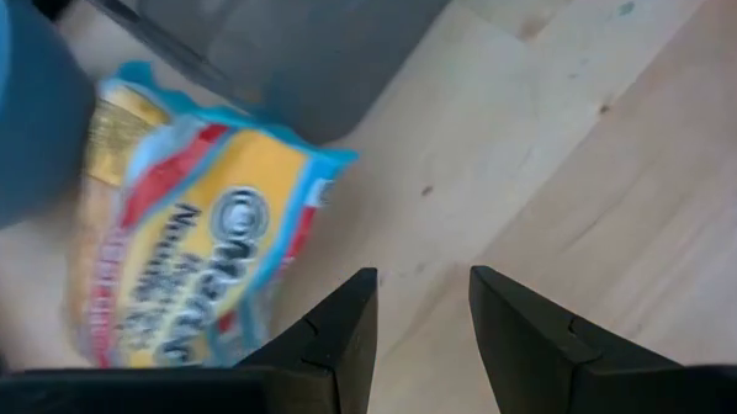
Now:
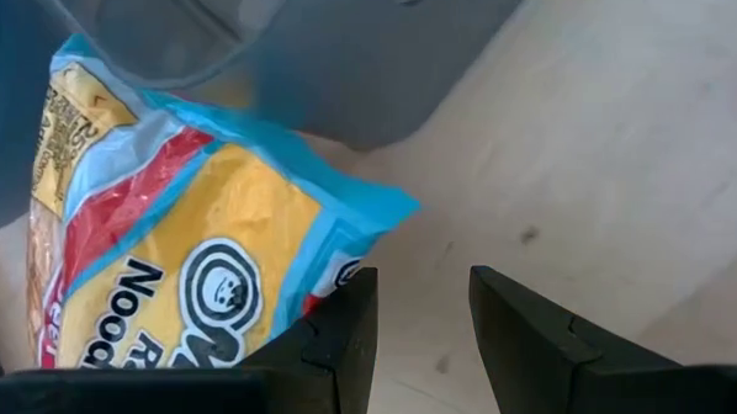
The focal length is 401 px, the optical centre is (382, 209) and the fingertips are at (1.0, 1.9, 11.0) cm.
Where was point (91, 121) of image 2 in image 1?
[143, 120]
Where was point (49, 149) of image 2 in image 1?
[104, 142]
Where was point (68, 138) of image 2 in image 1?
[124, 132]
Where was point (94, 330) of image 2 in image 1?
[150, 253]
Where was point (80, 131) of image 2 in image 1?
[135, 127]
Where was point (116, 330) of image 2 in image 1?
[166, 251]
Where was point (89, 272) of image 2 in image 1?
[147, 215]
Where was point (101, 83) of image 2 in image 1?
[145, 98]
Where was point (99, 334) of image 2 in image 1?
[154, 255]
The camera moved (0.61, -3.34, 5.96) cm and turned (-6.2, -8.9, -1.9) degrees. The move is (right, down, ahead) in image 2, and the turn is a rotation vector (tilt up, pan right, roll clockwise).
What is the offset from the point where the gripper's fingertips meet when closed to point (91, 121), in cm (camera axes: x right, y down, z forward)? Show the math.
In image 1: (143, 120)
Lens distortion: small
Without the rotation = (143, 120) rotated by (6.2, 8.9, 1.9) degrees = (219, 75)
Disparity in x = 219 - 91 = 128 px
Pixels from centre = 219 - 382 = -163 px
Depth = (focal length * move right - pixels from centre * move ahead) / disparity = (401 * 0.61 - (-163) * 5.96) / 128 = (244.61 - (-971.48)) / 128 = 1216.09 / 128 = 9.5 cm
Right of the camera = (x - centre x) * depth / focal length = (91 - 382) * 9.5 / 401 = -6.9 cm
Down from the camera = (y - centre y) * depth / focal length = (121 - 209) * 9.5 / 401 = -2.1 cm
From the fingertips = (right, down, depth) - fingertips = (-6.9, -2.1, 9.5) - (1.0, 1.9, 11.0) = (-7.9, -4.0, -1.5) cm
Would the fingertips close on that exact spot? no
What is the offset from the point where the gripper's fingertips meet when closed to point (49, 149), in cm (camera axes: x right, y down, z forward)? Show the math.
In image 1: (104, 142)
Lens distortion: small
Without the rotation = (104, 142) rotated by (6.2, 8.9, 1.9) degrees = (185, 97)
Disparity in x = 185 - 49 = 136 px
Pixels from centre = 185 - 382 = -197 px
Depth = (focal length * move right - pixels from centre * move ahead) / disparity = (401 * 0.61 - (-197) * 5.96) / 136 = (244.61 - (-1174.12)) / 136 = 1418.73 / 136 = 10.4 cm
Right of the camera: about -8.8 cm
Down from the camera: about -1.6 cm
From the fingertips = (right, down, depth) - fingertips = (-8.8, -1.6, 10.4) - (1.0, 1.9, 11.0) = (-9.8, -3.5, -0.6) cm
Would the fingertips close on that exact spot? no
